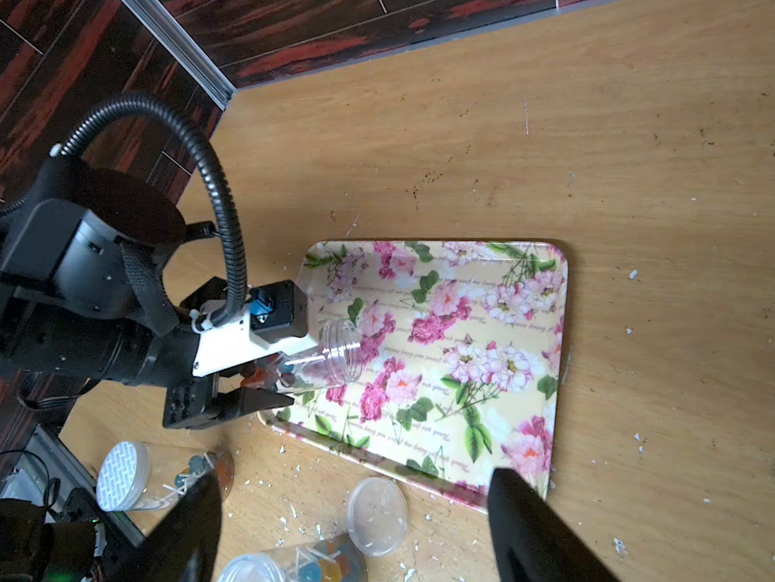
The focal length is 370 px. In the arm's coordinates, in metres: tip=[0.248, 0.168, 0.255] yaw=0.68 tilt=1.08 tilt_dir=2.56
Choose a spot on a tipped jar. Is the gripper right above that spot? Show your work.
Tipped jar: at (329, 354)
Where the gripper would land: (511, 509)
Error right in the image ~ -0.089 m
Error up in the image ~ 0.092 m
Image right, in the arm's axes = (cos(yaw), sin(yaw)) = (cos(0.68), sin(0.68)) = (0.778, 0.629)
Image up, in the arm's axes = (-sin(yaw), cos(yaw)) = (-0.629, 0.778)
Move = error right * image right + error up * image up = -0.089 * (0.778, 0.629) + 0.092 * (-0.629, 0.778) = (-0.127, 0.016) m
Target = tip + move = (0.248, 0.168) + (-0.127, 0.016) = (0.121, 0.184) m
Distance to move = sqrt((-0.127)**2 + 0.016**2) = 0.128 m
Lined up (within 0.02 m)? 0.128 >= 0.02, so no
